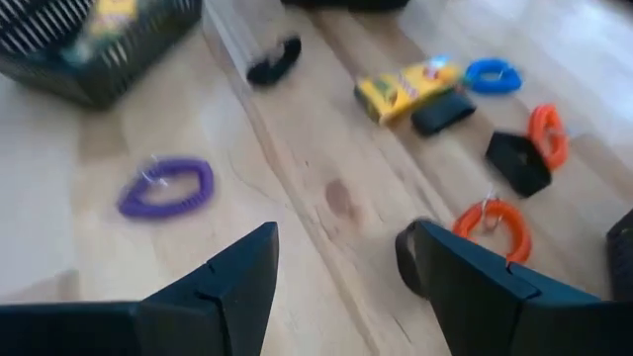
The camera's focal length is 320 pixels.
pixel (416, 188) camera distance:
23 cm
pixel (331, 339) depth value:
17 cm
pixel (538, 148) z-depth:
24 cm
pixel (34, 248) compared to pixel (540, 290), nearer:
Pixel (540, 290)
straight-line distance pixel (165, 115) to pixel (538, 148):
28 cm
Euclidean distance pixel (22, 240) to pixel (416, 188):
24 cm
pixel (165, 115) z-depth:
24 cm
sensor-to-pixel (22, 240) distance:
18 cm
